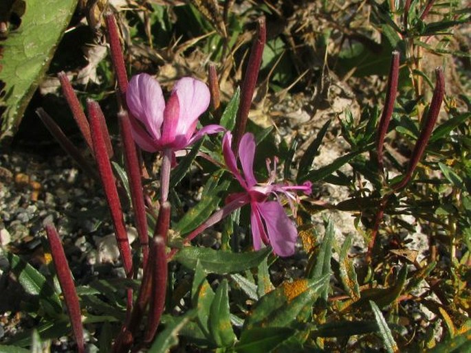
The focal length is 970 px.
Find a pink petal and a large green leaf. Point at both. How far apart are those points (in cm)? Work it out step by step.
Pink petal: at (146, 102), depth ≈ 22.1 cm
Large green leaf: at (220, 259), depth ≈ 22.2 cm
Difference across the image ≈ 4.0 cm
Depth difference = 22.2 − 22.1 = 0.1 cm
Distance = √(difference across the image² + depth difference²) = √(4.0² + 0.1²) = 4.0 cm
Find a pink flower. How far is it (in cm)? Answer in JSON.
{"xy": [258, 196], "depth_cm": 22.0}
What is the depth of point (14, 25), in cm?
32.1
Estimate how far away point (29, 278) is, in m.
0.236
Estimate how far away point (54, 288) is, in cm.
24.2
